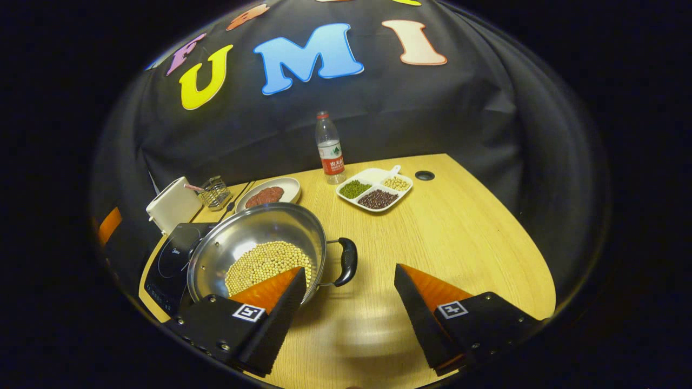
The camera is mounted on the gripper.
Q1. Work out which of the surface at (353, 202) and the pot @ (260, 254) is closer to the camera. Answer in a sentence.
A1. In the comparison between the surface at (353, 202) and the pot @ (260, 254), the closer to the camera is the pot @ (260, 254).

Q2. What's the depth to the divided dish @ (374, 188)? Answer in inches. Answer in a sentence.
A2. From the lens, the divided dish @ (374, 188) is about 16.4 inches away.

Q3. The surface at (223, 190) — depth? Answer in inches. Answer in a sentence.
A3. The surface at (223, 190) appears at a camera distance of 20.7 inches.

